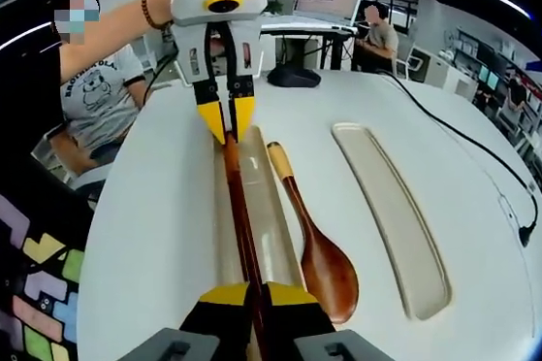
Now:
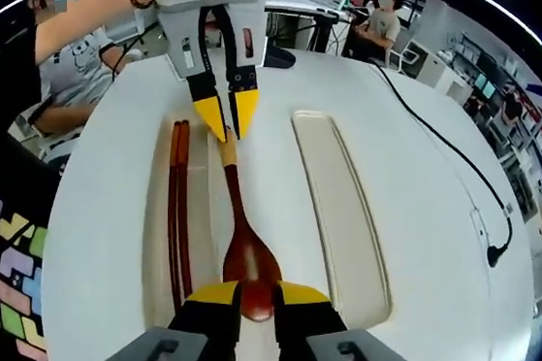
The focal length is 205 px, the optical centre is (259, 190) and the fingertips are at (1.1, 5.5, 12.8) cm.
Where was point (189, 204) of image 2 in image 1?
[251, 216]
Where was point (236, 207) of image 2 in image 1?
[303, 215]
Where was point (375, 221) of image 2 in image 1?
[425, 218]
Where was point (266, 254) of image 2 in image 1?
[338, 255]
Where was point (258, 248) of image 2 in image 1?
[331, 251]
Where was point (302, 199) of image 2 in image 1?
[360, 204]
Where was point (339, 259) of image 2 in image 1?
[400, 254]
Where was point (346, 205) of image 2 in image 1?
[398, 206]
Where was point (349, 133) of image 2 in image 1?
[385, 141]
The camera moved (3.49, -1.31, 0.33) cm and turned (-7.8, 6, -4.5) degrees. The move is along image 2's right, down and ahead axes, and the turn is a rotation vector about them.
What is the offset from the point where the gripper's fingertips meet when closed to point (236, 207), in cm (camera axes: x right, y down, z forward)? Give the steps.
Same point in image 1: (303, 215)
Lens distortion: small
With the camera's turn undone = (303, 215) rotated by (7.8, -6, 4.5) degrees = (280, 189)
Shift in x = 280 − 236 = 44 px
Pixels from centre = 280 − 259 = 21 px
Depth = (focal length × move right − pixels from centre × move ahead) ÷ shift = (205 × 3.49 − 21 × 0.33) ÷ 44 = (715.45 − 6.93) ÷ 44 = 708.52 ÷ 44 = 16.1 cm
Right of the camera = (x − centre x) × depth ÷ focal length = (236 − 259) × 16.1 ÷ 205 = -1.8 cm
Down from the camera = (y − centre y) × depth ÷ focal length = (207 − 190) × 16.1 ÷ 205 = 1.3 cm
From the fingertips = (right, down, depth) − fingertips = (-1.8, 1.3, 16.1) − (1.1, 5.5, 12.8) = (-2.9, -4.2, 3.3) cm
Between the fingers? no
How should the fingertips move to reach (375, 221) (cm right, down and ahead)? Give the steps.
Same point in image 1: (425, 218)
Lens distortion: too large to triangulate
Depth by eye ≈ 17.1 cm
Right of the camera ≈ 11.0 cm
Down from the camera ≈ 3.0 cm
From the fingertips = (right, down, depth) − fingertips = (11.0, 3.0, 17.1) − (1.1, 5.5, 12.8) = (9.9, -2.5, 4.3) cm
Between the fingers? no
